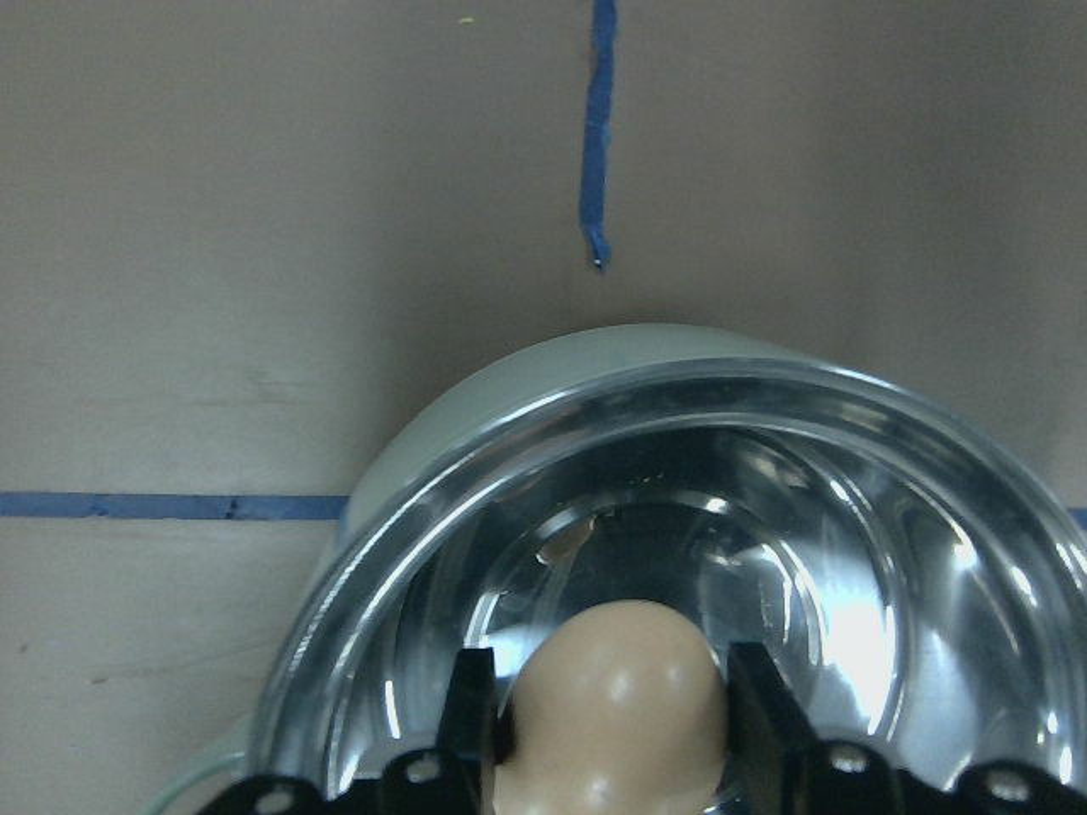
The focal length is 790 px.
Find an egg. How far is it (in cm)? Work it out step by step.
Position in the image: (617, 712)
Endpoints: (512, 708), (724, 708)
Apparent size = 724 − 512 = 212 px
Real size ≈ 3.9 cm
Distance = focal length × real size / apparent size = 790 × 3.9 / 212 = 14.5 cm
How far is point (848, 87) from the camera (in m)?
0.317
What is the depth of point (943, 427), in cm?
20.3
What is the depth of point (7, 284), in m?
0.302
